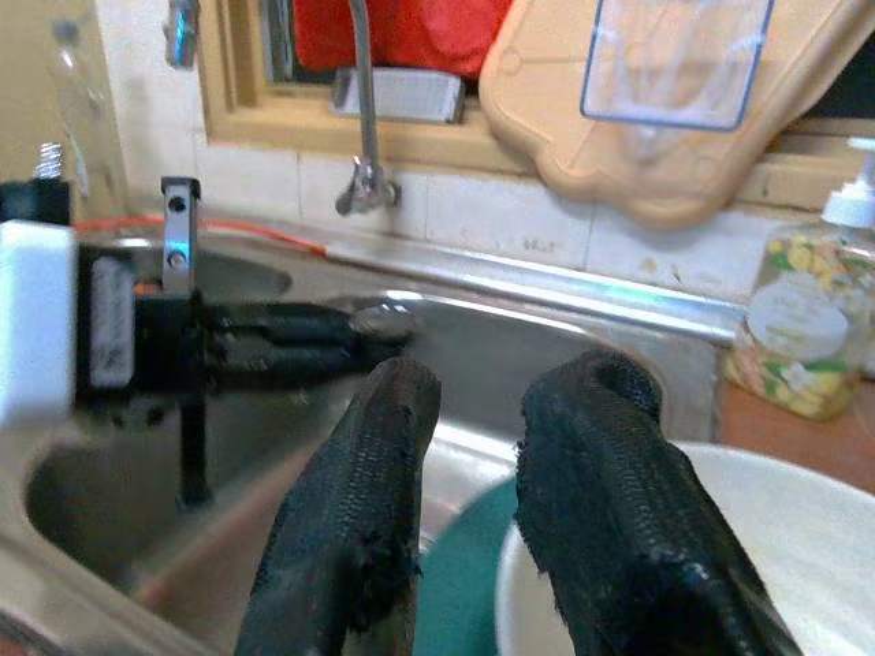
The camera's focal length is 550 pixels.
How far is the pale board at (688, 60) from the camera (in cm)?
40.3
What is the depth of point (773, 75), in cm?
42.6
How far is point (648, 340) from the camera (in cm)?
46.6
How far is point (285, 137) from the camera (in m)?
0.70
